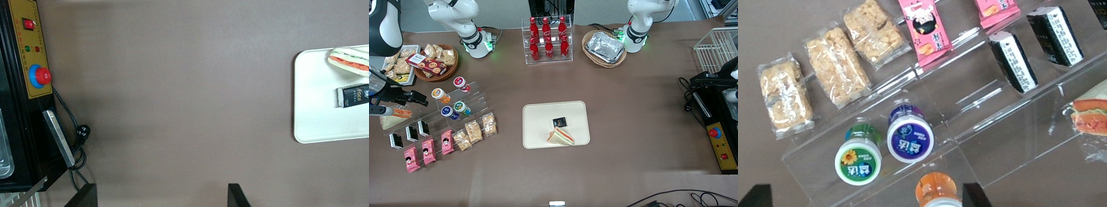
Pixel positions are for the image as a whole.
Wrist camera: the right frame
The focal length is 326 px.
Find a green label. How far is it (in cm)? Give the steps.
Pixel: (859, 160)
Edges: (840, 164), (876, 164)
Span in pixels = 876 − 840 = 36 px
Physical span ≈ 4.3 cm
Depth = focal length × physical span ÷ span in pixels = 326 × 4.3 ÷ 36 = 38.9 cm
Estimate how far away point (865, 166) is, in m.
0.386
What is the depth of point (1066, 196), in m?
0.566
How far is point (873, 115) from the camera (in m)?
0.532
